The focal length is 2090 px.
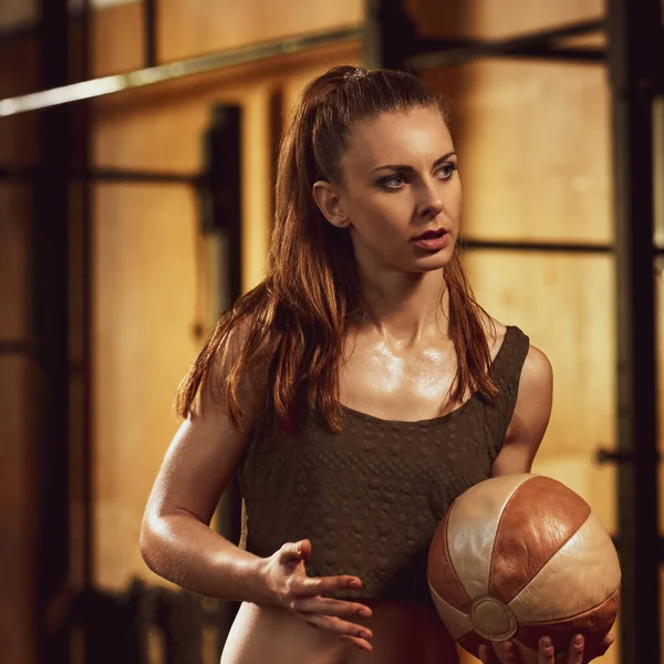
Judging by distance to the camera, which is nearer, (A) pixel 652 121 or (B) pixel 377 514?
(B) pixel 377 514

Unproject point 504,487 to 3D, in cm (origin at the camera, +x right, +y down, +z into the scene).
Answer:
(22, 20, 266)

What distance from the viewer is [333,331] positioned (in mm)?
2856

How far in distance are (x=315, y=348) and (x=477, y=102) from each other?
3339mm

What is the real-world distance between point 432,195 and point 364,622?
575 millimetres

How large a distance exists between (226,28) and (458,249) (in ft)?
13.8

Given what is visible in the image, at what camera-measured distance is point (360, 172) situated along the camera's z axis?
2757mm

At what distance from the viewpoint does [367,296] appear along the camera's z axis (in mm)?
2921

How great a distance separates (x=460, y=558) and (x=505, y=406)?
1.20 feet

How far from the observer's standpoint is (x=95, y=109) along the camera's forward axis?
7992 mm

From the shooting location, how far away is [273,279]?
2.95 m

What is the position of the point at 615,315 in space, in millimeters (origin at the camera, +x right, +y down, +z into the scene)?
(720, -41, 5314)

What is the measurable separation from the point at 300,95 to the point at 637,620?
268 centimetres

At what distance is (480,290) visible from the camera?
6.11m

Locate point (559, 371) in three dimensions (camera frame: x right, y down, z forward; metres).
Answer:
(0.65, 0.11, 5.96)

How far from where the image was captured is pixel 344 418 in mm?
2799

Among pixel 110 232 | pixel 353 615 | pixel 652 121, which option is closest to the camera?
pixel 353 615

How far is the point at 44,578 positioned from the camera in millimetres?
8197

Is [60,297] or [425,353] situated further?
[60,297]

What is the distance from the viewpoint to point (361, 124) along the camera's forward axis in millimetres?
2766

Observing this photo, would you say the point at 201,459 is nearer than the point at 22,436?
Yes

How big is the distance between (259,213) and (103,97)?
1.23 meters

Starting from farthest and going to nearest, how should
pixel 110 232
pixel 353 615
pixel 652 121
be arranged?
pixel 110 232 > pixel 652 121 > pixel 353 615
